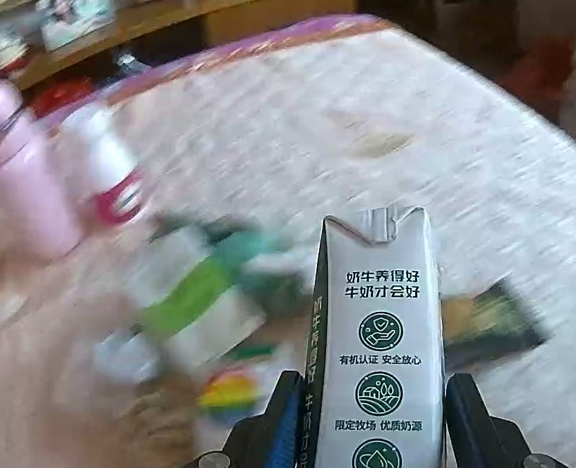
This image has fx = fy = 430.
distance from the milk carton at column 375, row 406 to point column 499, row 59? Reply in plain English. About 161.8 centimeters apart.
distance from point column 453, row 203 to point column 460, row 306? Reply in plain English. About 13.1 centimeters apart.
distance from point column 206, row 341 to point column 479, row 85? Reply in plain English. About 44.0 centimeters apart.
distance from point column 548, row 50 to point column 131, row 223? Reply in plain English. About 138.2 centimeters apart.
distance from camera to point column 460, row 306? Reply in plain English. Its depth is about 21.3 centimeters.
